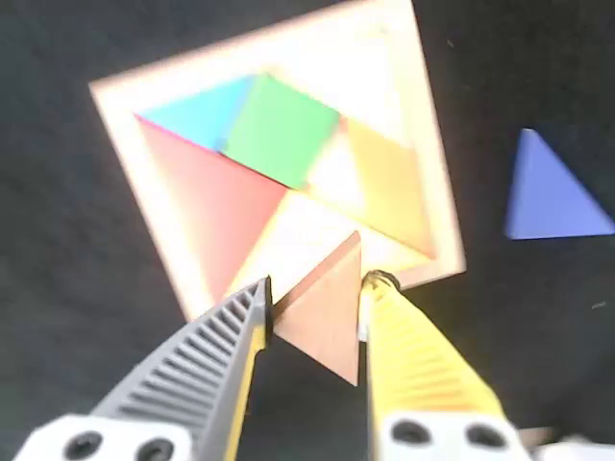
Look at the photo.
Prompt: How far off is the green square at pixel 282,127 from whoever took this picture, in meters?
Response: 0.17 meters

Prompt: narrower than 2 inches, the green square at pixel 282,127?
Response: Yes

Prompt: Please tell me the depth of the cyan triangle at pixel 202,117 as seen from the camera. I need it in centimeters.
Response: 17 centimeters

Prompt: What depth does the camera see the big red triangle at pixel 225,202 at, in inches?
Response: 7 inches

